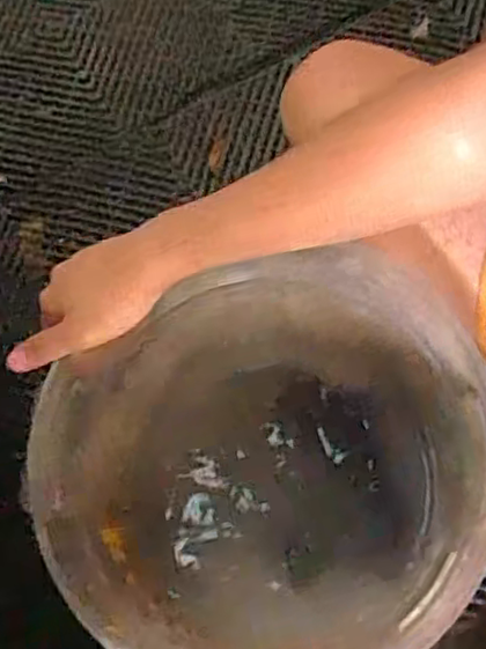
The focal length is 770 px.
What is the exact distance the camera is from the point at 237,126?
3.009ft

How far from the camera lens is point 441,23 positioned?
0.96 metres

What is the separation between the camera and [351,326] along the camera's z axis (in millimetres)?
689

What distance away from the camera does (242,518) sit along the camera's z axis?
0.69 meters

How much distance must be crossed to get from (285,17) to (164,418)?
20.80 inches

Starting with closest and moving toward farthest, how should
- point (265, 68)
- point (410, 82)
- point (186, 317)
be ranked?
point (410, 82)
point (186, 317)
point (265, 68)

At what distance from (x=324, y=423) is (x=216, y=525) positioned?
0.13 meters

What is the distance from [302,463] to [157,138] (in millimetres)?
457

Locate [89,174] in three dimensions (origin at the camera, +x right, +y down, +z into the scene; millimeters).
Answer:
(-188, -186, 946)

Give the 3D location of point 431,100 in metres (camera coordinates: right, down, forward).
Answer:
(0.101, -0.121, 0.411)

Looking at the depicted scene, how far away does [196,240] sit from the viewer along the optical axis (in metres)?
0.50

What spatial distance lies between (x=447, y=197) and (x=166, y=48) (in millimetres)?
639

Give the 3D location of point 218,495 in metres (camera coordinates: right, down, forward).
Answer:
(-0.022, 0.153, 0.700)

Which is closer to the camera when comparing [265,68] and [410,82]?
[410,82]

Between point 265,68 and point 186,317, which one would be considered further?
point 265,68

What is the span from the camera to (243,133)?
91.2cm

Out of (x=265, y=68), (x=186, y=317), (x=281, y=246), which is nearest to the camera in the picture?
(x=281, y=246)

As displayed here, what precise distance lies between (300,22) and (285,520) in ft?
1.99

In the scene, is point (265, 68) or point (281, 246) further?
point (265, 68)

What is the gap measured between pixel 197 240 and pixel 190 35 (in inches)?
21.35

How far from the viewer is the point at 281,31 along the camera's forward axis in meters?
0.95

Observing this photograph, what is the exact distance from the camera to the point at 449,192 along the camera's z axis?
1.387 ft

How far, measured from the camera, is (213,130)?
0.93m
